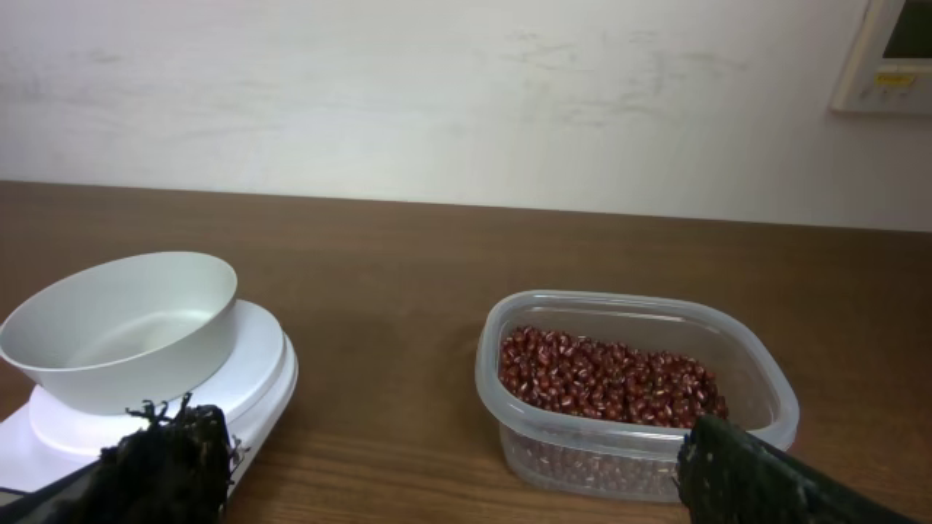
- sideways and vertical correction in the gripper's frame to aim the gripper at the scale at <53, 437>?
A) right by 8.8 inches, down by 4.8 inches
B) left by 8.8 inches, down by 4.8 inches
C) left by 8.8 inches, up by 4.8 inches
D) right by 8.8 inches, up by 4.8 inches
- B) left by 8.8 inches, down by 4.8 inches
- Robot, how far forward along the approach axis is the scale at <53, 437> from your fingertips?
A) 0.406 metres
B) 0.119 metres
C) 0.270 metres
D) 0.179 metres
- B) 0.119 metres
